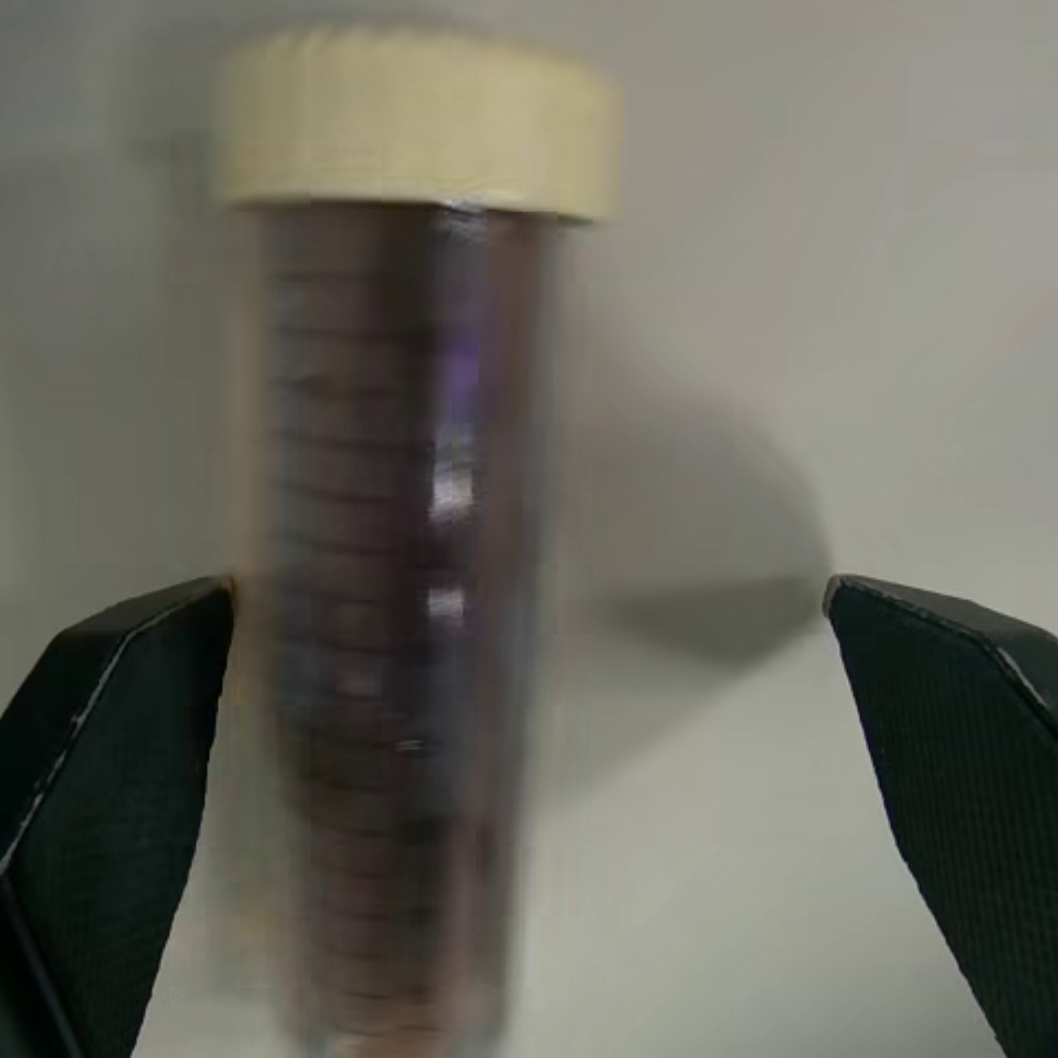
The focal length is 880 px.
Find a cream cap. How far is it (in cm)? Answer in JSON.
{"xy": [351, 115], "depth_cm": 6.7}
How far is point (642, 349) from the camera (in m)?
0.095
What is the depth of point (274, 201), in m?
0.071
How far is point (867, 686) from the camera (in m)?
0.092
